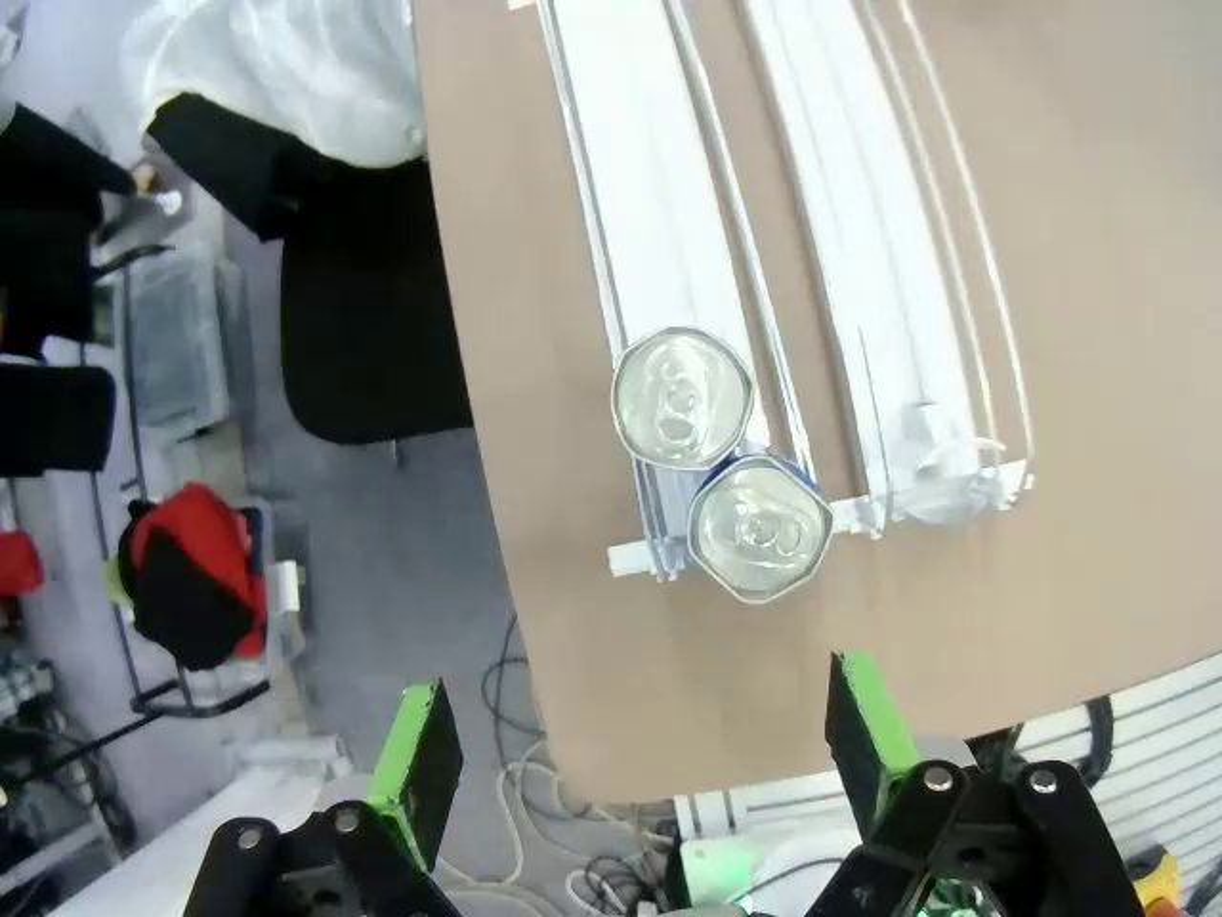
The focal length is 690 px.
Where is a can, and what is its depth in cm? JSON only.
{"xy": [680, 386], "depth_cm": 24.4}
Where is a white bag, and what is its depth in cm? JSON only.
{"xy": [319, 71], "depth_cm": 64.8}
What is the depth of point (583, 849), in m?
1.369
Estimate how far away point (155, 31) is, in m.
0.612
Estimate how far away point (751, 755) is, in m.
0.396
